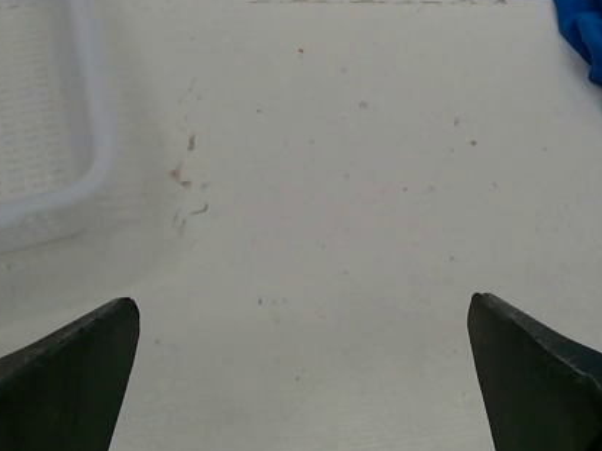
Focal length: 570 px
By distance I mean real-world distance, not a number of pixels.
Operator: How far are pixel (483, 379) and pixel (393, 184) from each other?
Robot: 36 centimeters
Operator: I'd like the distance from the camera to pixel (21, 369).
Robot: 10 centimeters
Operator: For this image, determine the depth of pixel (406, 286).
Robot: 44 centimeters
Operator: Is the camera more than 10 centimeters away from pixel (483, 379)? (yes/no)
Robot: Yes
